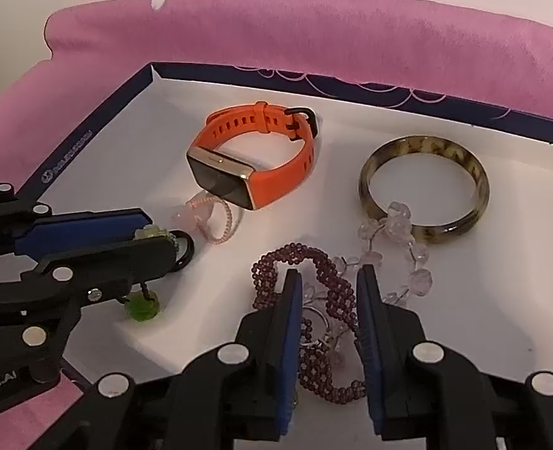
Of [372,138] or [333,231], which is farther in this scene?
[372,138]

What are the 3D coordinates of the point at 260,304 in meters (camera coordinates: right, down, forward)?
(-0.007, 0.032, 0.155)

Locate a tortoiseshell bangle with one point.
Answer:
(423, 190)

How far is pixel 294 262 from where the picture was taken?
0.515ft

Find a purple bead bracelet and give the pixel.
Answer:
(289, 257)

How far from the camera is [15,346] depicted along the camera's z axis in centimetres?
8.3

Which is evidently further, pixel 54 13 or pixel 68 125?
pixel 54 13

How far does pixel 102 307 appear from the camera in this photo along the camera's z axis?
0.177 meters

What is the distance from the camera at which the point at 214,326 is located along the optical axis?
16.0 cm

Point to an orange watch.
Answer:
[254,159]

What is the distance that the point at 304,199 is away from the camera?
0.188 metres

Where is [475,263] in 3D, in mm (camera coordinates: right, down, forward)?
(83, 18, 147)

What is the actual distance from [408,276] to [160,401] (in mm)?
106

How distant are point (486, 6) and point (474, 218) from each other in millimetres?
155

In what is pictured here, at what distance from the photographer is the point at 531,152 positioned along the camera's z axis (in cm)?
16.0

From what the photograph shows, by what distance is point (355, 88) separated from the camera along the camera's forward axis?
192 millimetres

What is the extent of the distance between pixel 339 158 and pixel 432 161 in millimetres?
48

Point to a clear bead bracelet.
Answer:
(397, 248)

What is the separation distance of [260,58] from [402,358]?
28.1 centimetres

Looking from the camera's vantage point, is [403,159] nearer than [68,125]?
Yes

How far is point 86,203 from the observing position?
0.721 ft
